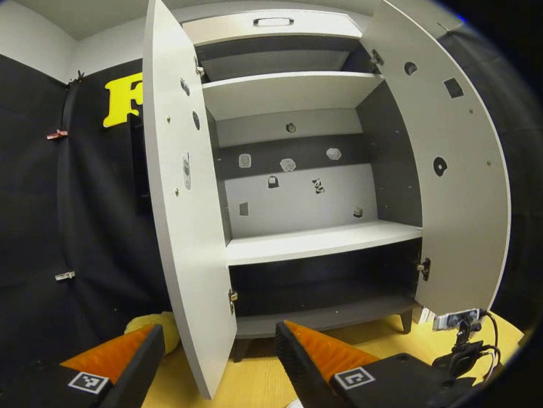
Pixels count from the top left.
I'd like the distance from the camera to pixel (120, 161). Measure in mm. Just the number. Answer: 785
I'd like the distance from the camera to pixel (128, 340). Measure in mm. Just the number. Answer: 95
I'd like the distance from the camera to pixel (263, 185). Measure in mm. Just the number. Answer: 699
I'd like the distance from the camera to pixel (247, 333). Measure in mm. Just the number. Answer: 433
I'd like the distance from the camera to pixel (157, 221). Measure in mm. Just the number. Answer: 197
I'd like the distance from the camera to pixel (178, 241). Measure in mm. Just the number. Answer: 218
